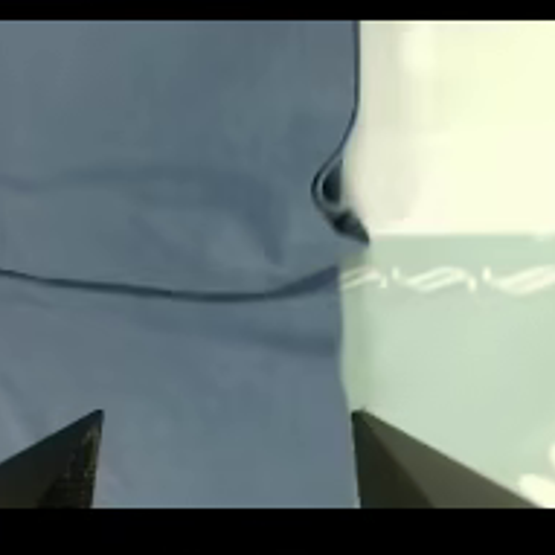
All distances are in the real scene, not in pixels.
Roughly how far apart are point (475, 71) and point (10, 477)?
0.677 feet

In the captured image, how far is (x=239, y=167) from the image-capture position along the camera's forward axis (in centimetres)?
30.2

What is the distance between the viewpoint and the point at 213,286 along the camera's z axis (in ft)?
1.074

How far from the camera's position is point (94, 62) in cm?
31.6

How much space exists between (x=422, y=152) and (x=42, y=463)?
0.610 feet

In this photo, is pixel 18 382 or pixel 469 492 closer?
pixel 469 492

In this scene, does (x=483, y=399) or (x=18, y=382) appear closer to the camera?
(x=483, y=399)

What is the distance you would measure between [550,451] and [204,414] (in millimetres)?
168

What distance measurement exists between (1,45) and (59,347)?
0.171 m

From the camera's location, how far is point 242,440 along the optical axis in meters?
0.352

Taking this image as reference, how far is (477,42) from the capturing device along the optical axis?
9.69 inches

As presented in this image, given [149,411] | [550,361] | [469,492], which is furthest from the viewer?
[149,411]

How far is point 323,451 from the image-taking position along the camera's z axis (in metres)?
0.333

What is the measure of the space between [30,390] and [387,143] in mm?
278

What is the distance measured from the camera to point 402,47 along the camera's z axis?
25.7 cm

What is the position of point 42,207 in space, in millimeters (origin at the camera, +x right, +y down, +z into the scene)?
(-130, -39, 361)

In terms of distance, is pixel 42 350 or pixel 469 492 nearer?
pixel 469 492

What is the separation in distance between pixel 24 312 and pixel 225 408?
14.2cm

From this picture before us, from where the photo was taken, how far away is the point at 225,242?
317 mm

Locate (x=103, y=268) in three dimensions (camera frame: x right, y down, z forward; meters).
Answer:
(-0.095, -0.005, 0.356)

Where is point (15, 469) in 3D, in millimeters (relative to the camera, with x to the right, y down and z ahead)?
(-58, 43, 142)

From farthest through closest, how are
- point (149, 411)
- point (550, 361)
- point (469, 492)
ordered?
point (149, 411), point (550, 361), point (469, 492)

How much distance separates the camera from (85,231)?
1.156 feet
